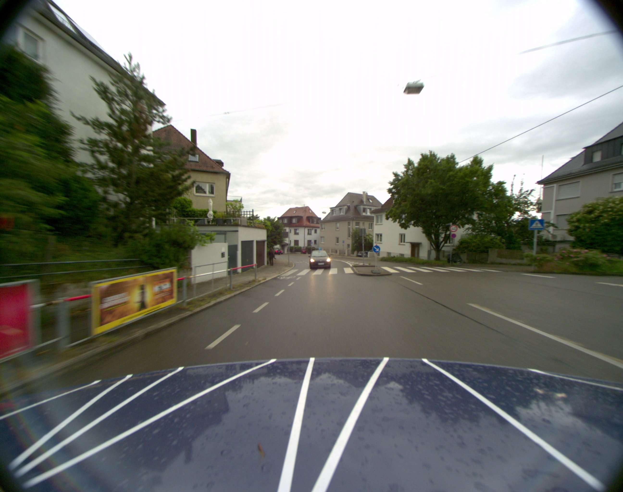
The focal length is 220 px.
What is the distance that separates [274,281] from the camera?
1167 centimetres

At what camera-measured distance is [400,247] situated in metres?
30.9

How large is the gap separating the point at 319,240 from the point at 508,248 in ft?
150

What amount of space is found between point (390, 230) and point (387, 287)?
26.1 meters

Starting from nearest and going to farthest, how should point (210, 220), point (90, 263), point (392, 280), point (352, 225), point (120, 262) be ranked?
point (90, 263) → point (120, 262) → point (392, 280) → point (210, 220) → point (352, 225)

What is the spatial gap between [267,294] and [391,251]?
2801 cm

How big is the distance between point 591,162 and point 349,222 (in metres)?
30.0

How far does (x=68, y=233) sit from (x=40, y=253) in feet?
4.03

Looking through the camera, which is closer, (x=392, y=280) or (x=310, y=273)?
(x=392, y=280)

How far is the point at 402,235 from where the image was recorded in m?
31.3

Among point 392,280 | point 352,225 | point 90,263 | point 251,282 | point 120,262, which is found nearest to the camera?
point 90,263

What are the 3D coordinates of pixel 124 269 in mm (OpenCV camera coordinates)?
(-5463, 602, 6349)

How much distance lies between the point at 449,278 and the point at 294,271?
10.0m

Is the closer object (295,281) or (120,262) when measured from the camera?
(120,262)

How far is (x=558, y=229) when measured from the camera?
2258 centimetres

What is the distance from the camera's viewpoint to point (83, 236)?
6170mm

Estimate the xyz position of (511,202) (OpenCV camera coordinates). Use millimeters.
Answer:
(15282, -3508, 16840)

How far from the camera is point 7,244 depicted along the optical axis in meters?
3.81

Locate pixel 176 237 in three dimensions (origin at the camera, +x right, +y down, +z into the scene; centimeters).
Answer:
(-458, -35, 735)

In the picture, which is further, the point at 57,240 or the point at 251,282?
the point at 251,282

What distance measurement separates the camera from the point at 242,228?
13853 mm

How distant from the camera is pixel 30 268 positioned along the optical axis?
4.89 metres

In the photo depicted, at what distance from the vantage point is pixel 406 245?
97.9ft
